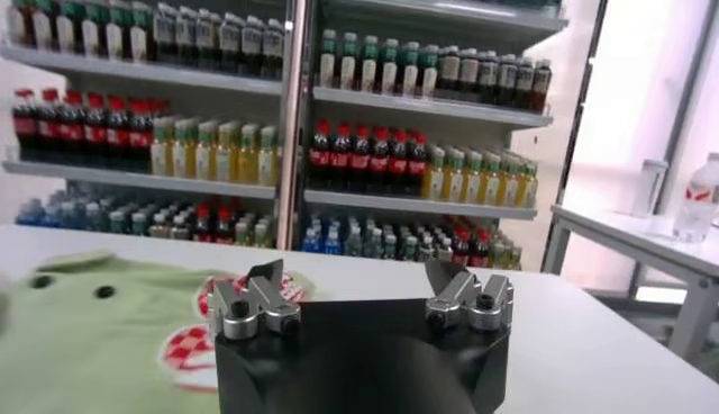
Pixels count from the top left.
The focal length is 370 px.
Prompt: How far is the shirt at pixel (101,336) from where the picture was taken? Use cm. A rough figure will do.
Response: around 30 centimeters

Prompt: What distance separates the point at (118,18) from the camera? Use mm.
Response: around 1210 millimeters

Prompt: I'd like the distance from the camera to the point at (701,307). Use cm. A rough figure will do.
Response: around 77 centimeters

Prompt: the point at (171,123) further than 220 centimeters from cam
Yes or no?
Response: no

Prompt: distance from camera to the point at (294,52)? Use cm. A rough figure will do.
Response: around 114 centimeters

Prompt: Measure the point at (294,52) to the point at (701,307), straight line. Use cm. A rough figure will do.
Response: around 120 centimeters

